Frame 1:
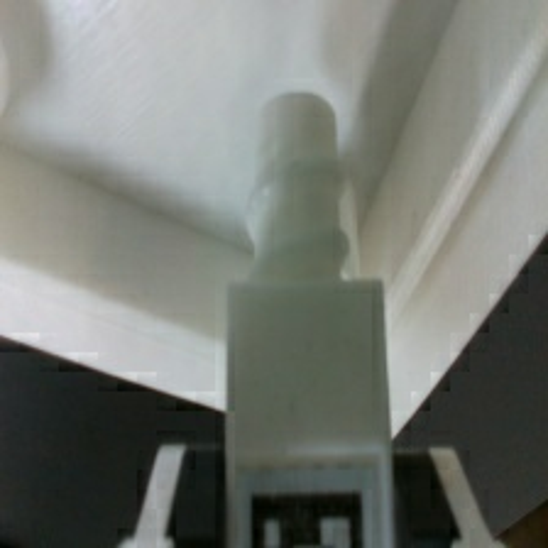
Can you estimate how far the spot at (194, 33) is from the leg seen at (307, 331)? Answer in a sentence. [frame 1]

A string stretched from the leg seen at (307, 331) to the spot at (194, 33) would measure 6.6cm.

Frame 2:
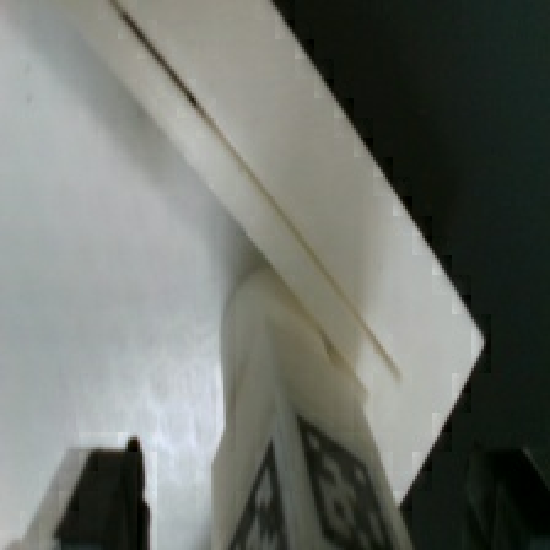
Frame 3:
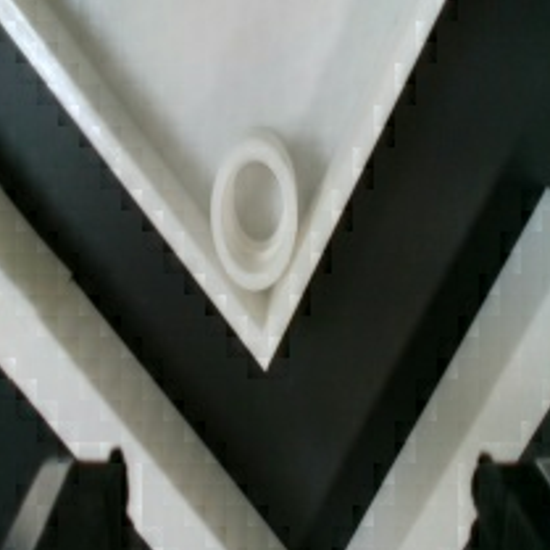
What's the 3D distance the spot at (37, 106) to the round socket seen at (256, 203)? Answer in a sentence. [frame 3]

distance from the spot at (37, 106) to the round socket seen at (256, 203) is roughly 9.5cm

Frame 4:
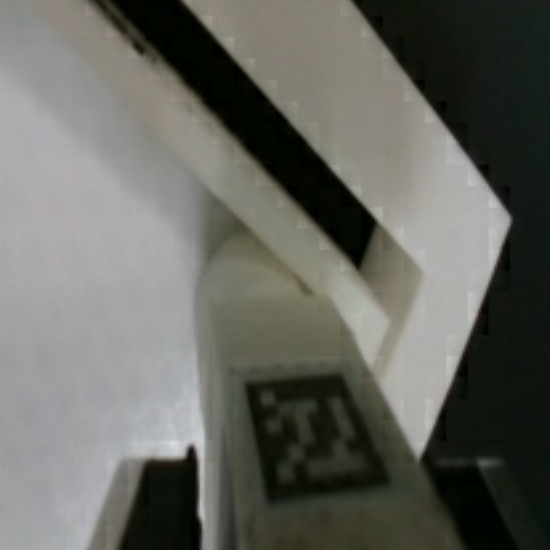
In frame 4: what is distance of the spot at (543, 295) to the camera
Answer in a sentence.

The spot at (543, 295) is at a depth of 15.7cm.

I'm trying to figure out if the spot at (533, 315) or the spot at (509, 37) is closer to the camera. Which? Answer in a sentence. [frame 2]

Comparing how far the spot at (533, 315) and the spot at (509, 37) are from the camera, the nearer is the spot at (509, 37).

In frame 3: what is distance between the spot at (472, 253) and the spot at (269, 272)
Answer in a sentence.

The spot at (472, 253) and the spot at (269, 272) are 9.0cm apart.

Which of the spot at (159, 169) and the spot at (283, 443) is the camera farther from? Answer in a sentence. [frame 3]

Looking at the spot at (159, 169) and the spot at (283, 443), the one further back is the spot at (283, 443).

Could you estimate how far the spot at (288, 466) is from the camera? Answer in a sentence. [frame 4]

The camera depth at the spot at (288, 466) is 6.0cm.

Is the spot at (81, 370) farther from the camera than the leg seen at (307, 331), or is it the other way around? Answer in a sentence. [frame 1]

Looking at the spot at (81, 370) and the leg seen at (307, 331), the one further back is the spot at (81, 370).

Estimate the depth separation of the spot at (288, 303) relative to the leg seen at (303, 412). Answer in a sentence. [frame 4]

Measured from the camera, the spot at (288, 303) sits behind the leg seen at (303, 412) by 2.3cm.

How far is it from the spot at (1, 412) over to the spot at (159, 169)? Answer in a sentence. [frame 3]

The distance of the spot at (1, 412) from the spot at (159, 169) is about 10.8cm.

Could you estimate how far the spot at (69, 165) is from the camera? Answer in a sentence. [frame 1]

Relative to the camera, the spot at (69, 165) sits at a depth of 13.5cm.

